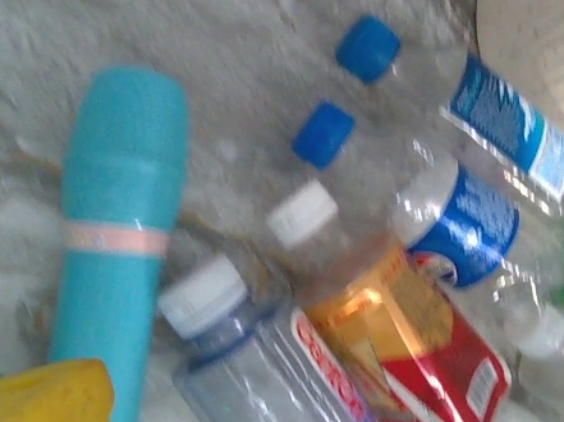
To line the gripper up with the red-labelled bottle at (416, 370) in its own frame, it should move 0.9in right and 3.2in down.
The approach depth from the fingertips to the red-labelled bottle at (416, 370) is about 3.4in.
